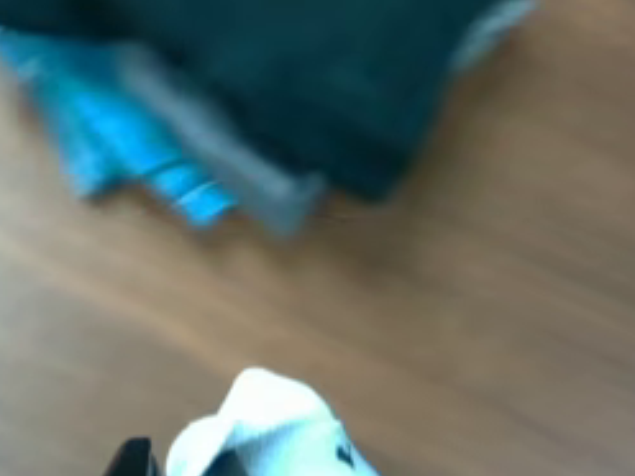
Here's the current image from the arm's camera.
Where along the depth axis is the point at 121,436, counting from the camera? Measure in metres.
about 0.43m
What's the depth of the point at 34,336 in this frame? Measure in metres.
about 0.43m
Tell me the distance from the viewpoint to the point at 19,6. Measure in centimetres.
about 38cm
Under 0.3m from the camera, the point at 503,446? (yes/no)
no
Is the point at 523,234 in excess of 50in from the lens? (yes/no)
no
